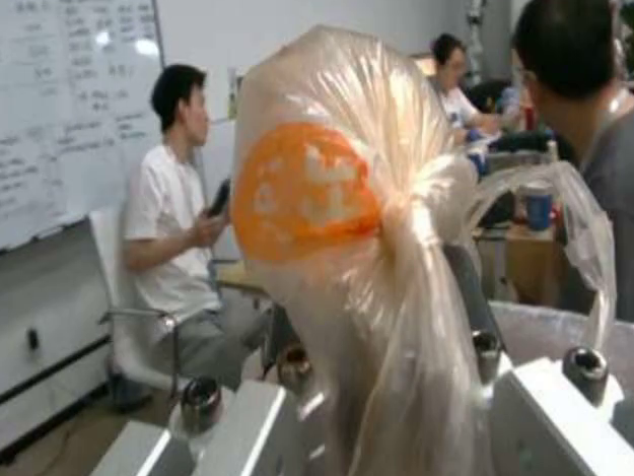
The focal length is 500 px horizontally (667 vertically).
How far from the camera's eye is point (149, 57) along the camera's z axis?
2.593 metres

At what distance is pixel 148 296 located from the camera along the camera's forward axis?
1820 millimetres

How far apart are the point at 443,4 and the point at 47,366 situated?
4.599 meters

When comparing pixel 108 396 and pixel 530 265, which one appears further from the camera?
pixel 108 396

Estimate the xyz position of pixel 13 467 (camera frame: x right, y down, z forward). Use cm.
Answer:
(-140.3, 79.5, 232.0)

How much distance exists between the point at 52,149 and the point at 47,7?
1.569 feet

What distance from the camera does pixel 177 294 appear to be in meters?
1.854

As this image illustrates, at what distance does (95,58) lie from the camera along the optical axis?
2.370m

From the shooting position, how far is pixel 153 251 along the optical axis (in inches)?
69.43

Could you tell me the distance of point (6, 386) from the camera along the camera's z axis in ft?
7.719

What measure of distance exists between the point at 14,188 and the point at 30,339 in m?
0.607

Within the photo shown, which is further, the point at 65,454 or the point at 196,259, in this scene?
the point at 65,454

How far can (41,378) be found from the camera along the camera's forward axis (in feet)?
7.903

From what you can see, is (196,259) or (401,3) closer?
(196,259)

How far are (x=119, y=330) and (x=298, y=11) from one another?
2.340 metres

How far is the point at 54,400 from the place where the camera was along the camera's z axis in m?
2.532

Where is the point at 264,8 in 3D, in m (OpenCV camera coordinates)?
(-0.352, -1.158, 3.272)
